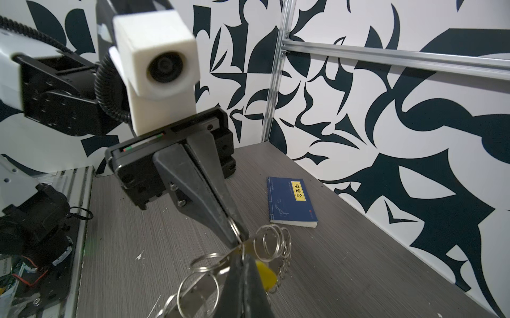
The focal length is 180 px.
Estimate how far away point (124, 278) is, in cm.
34.9
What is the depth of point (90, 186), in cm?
53.6
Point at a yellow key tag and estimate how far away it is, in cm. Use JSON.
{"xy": [266, 273], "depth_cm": 7.9}
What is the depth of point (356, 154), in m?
0.583
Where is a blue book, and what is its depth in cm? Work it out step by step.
Pixel: (291, 209)
Edges: (268, 200), (311, 203)
Apparent size = √((311 - 268)² + (203 - 200)²) = 43 px
Physical size ≈ 13.1 cm
Distance from the camera = focal length × physical size / apparent size = 180 × 13.1 / 43 = 54.8 cm
